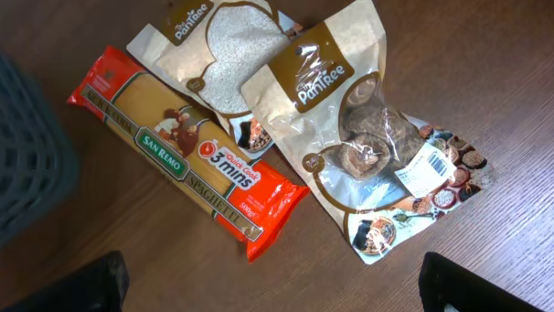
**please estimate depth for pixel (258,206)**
roughly 30.4cm

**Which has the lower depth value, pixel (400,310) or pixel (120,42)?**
pixel (400,310)

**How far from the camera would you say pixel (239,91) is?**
roughly 33.6cm

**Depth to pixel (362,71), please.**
roughly 29.4cm

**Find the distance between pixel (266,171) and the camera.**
roughly 31.3cm

